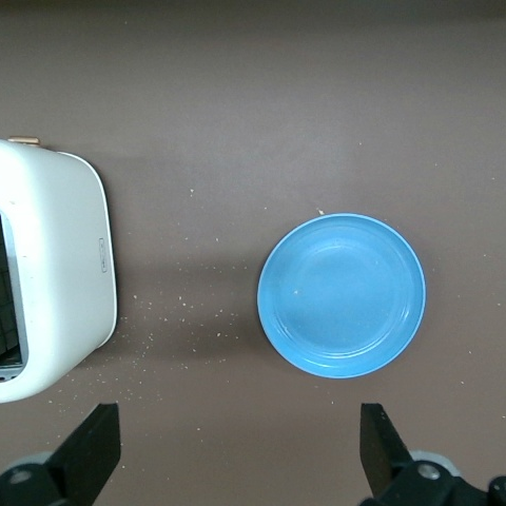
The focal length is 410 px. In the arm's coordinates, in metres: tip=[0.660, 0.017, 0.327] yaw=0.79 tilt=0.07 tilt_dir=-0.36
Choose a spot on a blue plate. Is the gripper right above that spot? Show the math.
Blue plate: at (342, 295)
Going straight down, the gripper lands at: (250, 267)
Offset right in the picture ~ 0.110 m
Offset up in the picture ~ -0.037 m
Picture right, in the arm's axes = (cos(yaw), sin(yaw)) = (cos(0.79), sin(0.79)) = (0.704, 0.710)
Picture up, in the arm's axes = (-sin(yaw), cos(yaw)) = (-0.710, 0.704)
Move = offset right * picture right + offset up * picture up = 0.110 * (0.704, 0.710) + (-0.037) * (-0.710, 0.704) = (0.104, 0.052) m
Goal = tip + move = (0.660, 0.017) + (0.104, 0.052) = (0.764, 0.069) m
Distance to move = sqrt(0.104**2 + 0.052**2) = 0.116 m
Lined up (within 0.02 m)? 0.116 >= 0.02, so no
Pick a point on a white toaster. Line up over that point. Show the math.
White toaster: at (53, 264)
Going straight down, the gripper lands at: (250, 267)
Offset right in the picture ~ -0.162 m
Offset up in the picture ~ 0.033 m
Picture right, in the arm's axes = (cos(yaw), sin(yaw)) = (cos(0.79), sin(0.79)) = (0.704, 0.710)
Picture up, in the arm's axes = (-sin(yaw), cos(yaw)) = (-0.710, 0.704)
Move = offset right * picture right + offset up * picture up = -0.162 * (0.704, 0.710) + 0.033 * (-0.710, 0.704) = (-0.137, -0.092) m
Goal = tip + move = (0.660, 0.017) + (-0.137, -0.092) = (0.523, -0.075) m
Distance to move = sqrt((-0.137)**2 + (-0.092)**2) = 0.165 m
Lined up before the move (within 0.02 m)? 0.165 >= 0.02, so no
